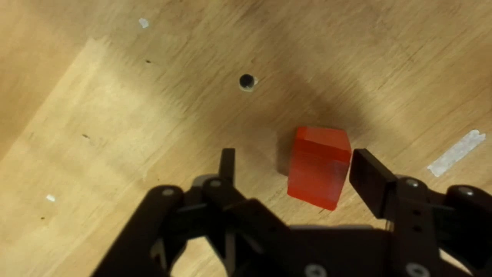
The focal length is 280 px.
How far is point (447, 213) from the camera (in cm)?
11.3
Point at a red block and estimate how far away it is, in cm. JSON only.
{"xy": [321, 151], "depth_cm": 16.1}
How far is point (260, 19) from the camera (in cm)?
16.4
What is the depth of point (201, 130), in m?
0.188
